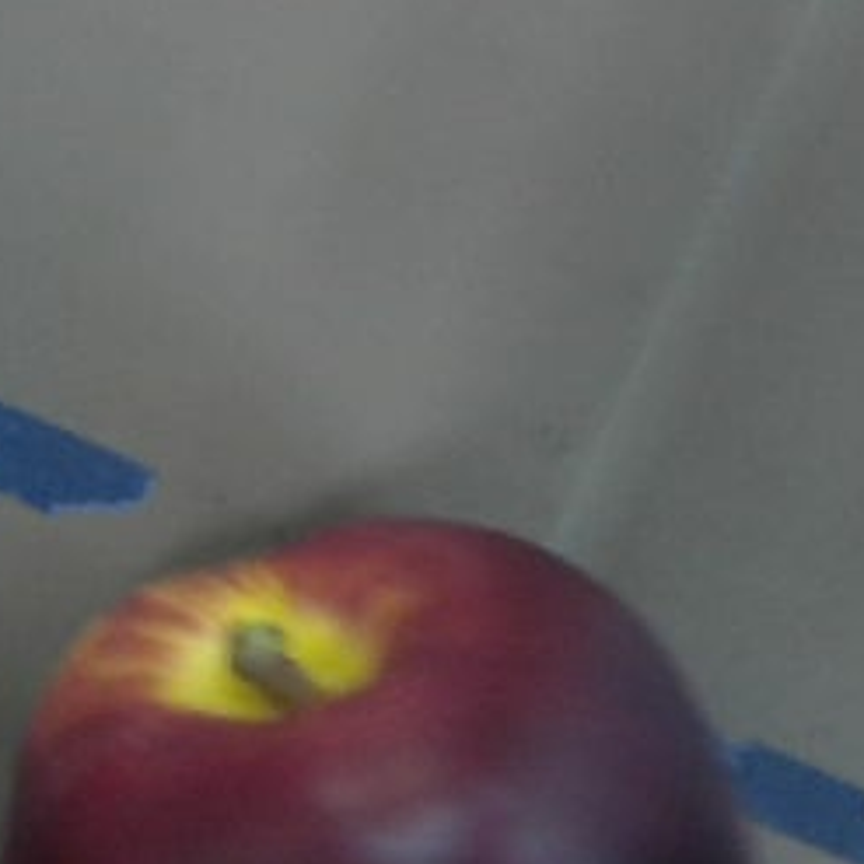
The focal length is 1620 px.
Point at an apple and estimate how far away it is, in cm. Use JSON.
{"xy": [390, 858], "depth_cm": 16.6}
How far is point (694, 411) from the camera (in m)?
0.21
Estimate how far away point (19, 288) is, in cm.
19.1
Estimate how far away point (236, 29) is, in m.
0.19
